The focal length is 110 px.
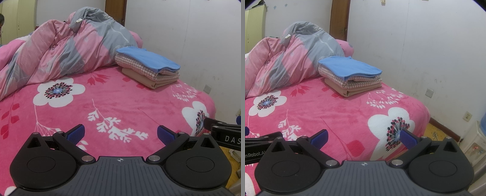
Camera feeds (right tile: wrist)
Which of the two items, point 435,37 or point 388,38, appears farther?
point 388,38

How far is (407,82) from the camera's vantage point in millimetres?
1251

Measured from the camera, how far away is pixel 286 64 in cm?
49.6

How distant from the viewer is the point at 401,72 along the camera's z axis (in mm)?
1271

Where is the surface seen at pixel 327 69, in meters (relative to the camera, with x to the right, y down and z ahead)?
(-0.176, -0.167, 0.506)

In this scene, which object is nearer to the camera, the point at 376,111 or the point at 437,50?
the point at 376,111

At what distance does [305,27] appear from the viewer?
59.6 centimetres

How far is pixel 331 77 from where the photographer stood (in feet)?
1.600

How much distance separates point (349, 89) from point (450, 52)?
39.68 inches

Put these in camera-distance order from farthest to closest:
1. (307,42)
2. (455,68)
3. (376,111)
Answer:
(455,68) → (307,42) → (376,111)

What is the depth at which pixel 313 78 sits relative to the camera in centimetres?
65.3

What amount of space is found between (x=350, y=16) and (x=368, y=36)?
2.182 ft

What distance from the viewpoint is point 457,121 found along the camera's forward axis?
0.882 meters

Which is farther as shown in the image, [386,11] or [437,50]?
[386,11]

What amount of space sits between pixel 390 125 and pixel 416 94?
0.977 metres

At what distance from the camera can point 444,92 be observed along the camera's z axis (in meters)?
0.938

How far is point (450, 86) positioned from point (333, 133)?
112.0cm

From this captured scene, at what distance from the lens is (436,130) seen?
3.464 feet

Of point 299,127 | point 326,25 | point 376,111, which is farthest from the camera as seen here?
point 326,25

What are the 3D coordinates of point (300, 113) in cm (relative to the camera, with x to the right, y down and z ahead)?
(-24.1, 3.6, 37.8)

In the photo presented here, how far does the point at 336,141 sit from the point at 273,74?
527 millimetres

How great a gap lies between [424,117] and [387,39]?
1.151 meters
